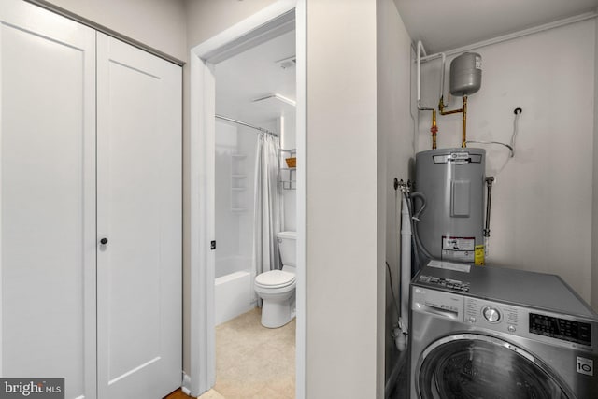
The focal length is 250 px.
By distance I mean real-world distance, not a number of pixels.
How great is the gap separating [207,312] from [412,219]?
4.81ft

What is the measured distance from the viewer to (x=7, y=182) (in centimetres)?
107

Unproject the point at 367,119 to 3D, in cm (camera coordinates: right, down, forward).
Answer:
(28, -32, 102)

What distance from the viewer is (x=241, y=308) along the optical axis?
2.84 metres

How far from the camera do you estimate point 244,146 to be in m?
3.56

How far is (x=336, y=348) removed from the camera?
1099 mm

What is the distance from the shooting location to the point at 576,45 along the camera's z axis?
62.1 inches

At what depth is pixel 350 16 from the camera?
41.1 inches

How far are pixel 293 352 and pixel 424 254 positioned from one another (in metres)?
1.31

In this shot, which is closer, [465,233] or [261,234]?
[465,233]

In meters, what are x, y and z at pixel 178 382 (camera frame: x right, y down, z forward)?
(-0.79, 1.21, 1.68)

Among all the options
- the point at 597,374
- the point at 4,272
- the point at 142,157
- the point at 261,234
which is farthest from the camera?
the point at 261,234

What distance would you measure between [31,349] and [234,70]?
7.15 feet

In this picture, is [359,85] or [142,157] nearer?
[359,85]

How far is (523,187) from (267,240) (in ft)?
8.01

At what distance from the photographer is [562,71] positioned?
5.29 feet

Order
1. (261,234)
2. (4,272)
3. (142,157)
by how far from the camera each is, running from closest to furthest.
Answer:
1. (4,272)
2. (142,157)
3. (261,234)

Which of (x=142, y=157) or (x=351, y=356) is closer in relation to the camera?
(x=351, y=356)

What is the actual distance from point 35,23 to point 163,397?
2.10m

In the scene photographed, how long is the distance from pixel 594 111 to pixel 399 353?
1.93 metres

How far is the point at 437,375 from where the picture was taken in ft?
3.92

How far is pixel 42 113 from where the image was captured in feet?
3.80

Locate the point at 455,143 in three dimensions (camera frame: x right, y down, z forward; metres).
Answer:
(1.20, -0.43, 1.95)
